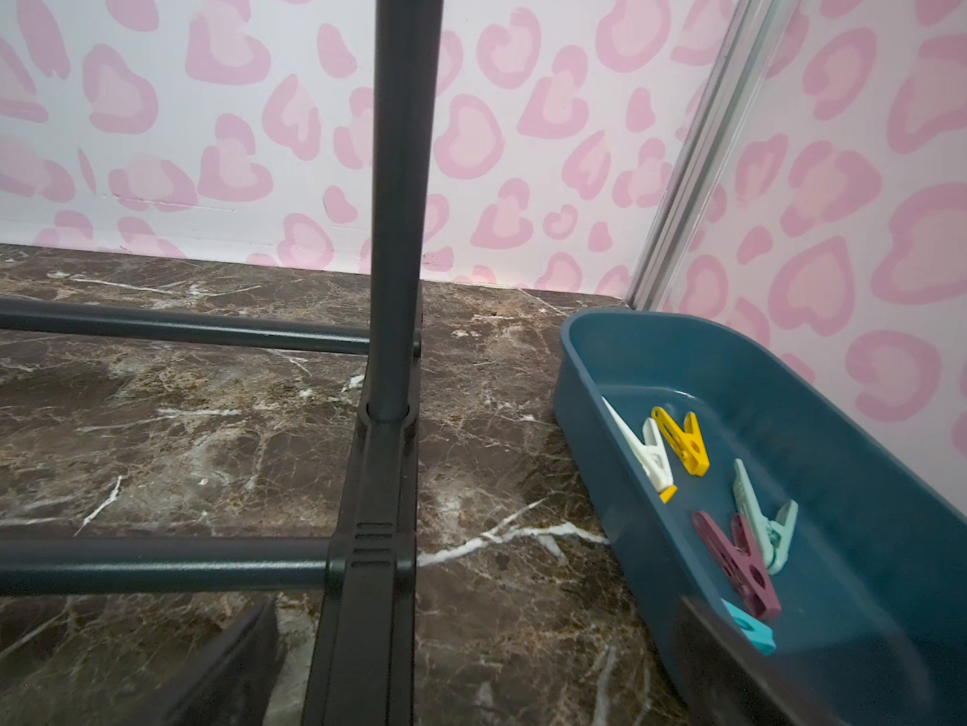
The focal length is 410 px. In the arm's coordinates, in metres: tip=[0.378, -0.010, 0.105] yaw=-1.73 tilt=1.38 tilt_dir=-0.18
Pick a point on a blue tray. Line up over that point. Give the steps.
Blue tray: pixel (904, 566)
Going straight down, the gripper lands at: (443, 725)
Error right in the image ≈ 0.235 m
Error up in the image ≈ 0.065 m
Image right, in the arm's axes = (cos(yaw), sin(yaw)) = (cos(-1.73), sin(-1.73)) = (-0.159, -0.987)
Image up, in the arm's axes = (-sin(yaw), cos(yaw)) = (0.987, -0.159)
Move = error right × image right + error up × image up = 0.235 × (-0.159, -0.987) + 0.065 × (0.987, -0.159) = (0.027, -0.242) m
New position = tip + move = (0.378, -0.010) + (0.027, -0.242) = (0.405, -0.252) m
Distance to move = √(0.027² + (-0.242)²) = 0.244 m
Lined up to begin with (within 0.02 m)? 0.244 ≥ 0.02, so no
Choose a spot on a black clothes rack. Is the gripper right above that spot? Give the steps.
Black clothes rack: pixel (377, 566)
Going straight down, the gripper lands at: (443, 725)
Error right in the image ≈ -0.032 m
Error up in the image ≈ 0.037 m
Image right, in the arm's axes = (cos(yaw), sin(yaw)) = (cos(-1.73), sin(-1.73)) = (-0.159, -0.987)
Image up, in the arm's axes = (-sin(yaw), cos(yaw)) = (0.987, -0.159)
Move = error right × image right + error up × image up = -0.032 × (-0.159, -0.987) + 0.037 × (0.987, -0.159) = (0.042, 0.026) m
New position = tip + move = (0.378, -0.010) + (0.042, 0.026) = (0.420, 0.016) m
Distance to move = √(0.042² + 0.026²) = 0.049 m
Lined up (within 0.02 m)? 0.049 ≥ 0.02, so no
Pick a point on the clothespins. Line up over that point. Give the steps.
Clothespins: pixel (738, 566)
Going straight down, the gripper lands at: (443, 725)
Error right in the image ≈ 0.153 m
Error up in the image ≈ 0.068 m
Image right, in the arm's axes = (cos(yaw), sin(yaw)) = (cos(-1.73), sin(-1.73)) = (-0.159, -0.987)
Image up, in the arm's axes = (-sin(yaw), cos(yaw)) = (0.987, -0.159)
Move = error right × image right + error up × image up = 0.153 × (-0.159, -0.987) + 0.068 × (0.987, -0.159) = (0.043, -0.162) m
New position = tip + move = (0.378, -0.010) + (0.043, -0.162) = (0.421, -0.172) m
Distance to move = √(0.043² + (-0.162)²) = 0.168 m
Lined up to begin with (within 0.02 m)? 0.168 ≥ 0.02, so no
